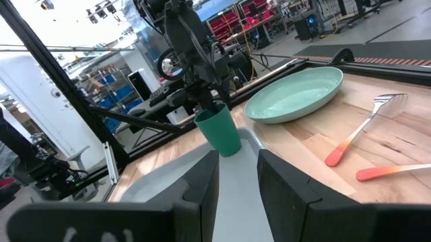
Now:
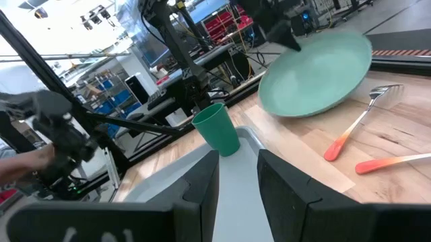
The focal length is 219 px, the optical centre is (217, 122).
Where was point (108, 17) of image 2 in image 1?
[113, 11]
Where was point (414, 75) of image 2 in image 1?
[419, 85]
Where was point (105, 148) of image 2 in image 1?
[105, 143]
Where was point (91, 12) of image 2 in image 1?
[98, 6]
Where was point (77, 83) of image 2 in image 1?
[80, 76]
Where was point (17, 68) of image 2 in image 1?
[22, 58]
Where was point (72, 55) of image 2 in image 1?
[76, 48]
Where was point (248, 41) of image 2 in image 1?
[253, 42]
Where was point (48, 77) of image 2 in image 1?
[53, 69]
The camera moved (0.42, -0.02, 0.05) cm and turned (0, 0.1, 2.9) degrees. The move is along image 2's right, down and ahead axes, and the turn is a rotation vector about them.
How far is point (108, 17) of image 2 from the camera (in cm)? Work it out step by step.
Match in image 1: (113, 11)
Lens distortion: small
Without the rotation = (113, 11) rotated by (0, -0.1, -2.9) degrees = (107, 16)
Parallax in x = 107 − 108 = -1 px, too small to triangulate
Estimated depth ≈ 465.0 cm
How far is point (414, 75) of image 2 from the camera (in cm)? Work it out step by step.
Match in image 1: (419, 85)
Lens distortion: small
Without the rotation = (419, 85) rotated by (0, -0.1, -2.9) degrees = (416, 75)
Parallax in x = 416 − 414 = 2 px, too small to triangulate
Estimated depth ≈ 38.5 cm
